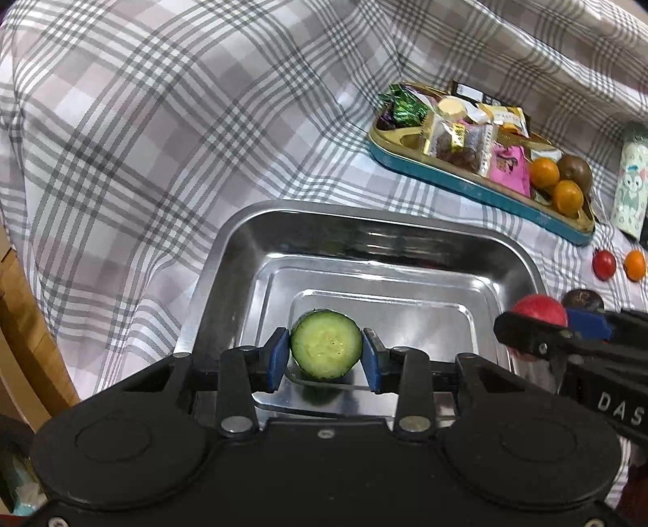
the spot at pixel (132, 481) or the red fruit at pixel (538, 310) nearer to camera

the spot at pixel (132, 481)

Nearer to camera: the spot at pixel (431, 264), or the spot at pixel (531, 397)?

the spot at pixel (531, 397)

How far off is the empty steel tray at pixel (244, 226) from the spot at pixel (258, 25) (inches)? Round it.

about 7 inches

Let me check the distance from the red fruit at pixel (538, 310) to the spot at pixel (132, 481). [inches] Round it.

about 7 inches

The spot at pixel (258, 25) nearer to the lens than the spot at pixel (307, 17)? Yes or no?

yes

